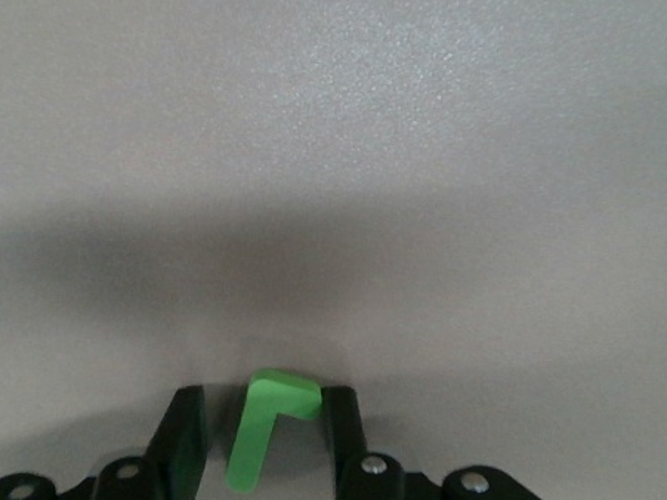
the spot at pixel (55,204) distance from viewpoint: 14.5cm.
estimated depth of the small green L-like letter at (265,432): 15.2cm.
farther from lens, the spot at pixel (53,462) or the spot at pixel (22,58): The spot at pixel (53,462).
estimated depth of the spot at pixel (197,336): 15.5cm.
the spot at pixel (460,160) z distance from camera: 15.0cm.
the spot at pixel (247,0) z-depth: 13.7cm.
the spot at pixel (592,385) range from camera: 16.4cm.
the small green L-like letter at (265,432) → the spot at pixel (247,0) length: 11.0cm.
